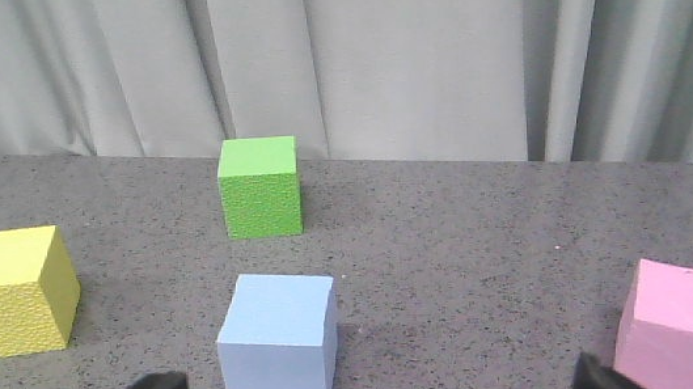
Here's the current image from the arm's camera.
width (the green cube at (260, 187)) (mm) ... 63
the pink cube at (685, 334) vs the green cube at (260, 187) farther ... green cube
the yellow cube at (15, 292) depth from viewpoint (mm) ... 402
